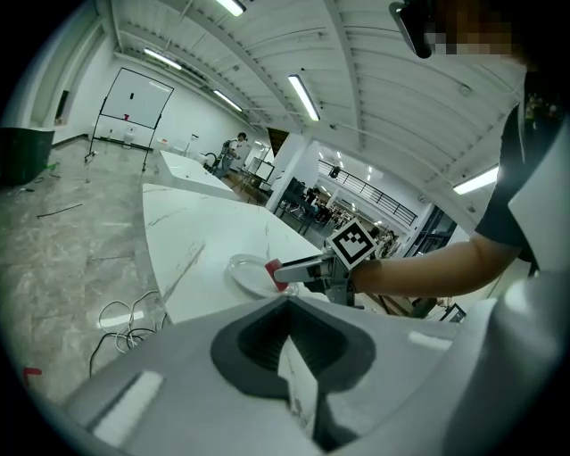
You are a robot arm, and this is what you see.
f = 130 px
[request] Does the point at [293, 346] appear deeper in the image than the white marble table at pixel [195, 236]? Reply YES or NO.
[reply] NO
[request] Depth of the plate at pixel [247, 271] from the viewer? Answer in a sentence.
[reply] The camera is separated from the plate at pixel [247, 271] by 29.5 centimeters.
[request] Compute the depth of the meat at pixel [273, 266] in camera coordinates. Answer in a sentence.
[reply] In this image, the depth of the meat at pixel [273, 266] is roughly 26.8 centimeters.
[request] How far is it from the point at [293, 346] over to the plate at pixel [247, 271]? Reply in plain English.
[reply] Straight-line distance, the point at [293, 346] to the plate at pixel [247, 271]: 18.0 centimeters.
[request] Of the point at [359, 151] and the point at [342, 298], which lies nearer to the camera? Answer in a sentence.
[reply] Looking at the point at [359, 151] and the point at [342, 298], the camera sits closer to the point at [342, 298].
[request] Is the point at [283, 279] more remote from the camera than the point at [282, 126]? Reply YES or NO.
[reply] NO
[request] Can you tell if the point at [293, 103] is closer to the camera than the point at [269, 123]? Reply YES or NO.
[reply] YES
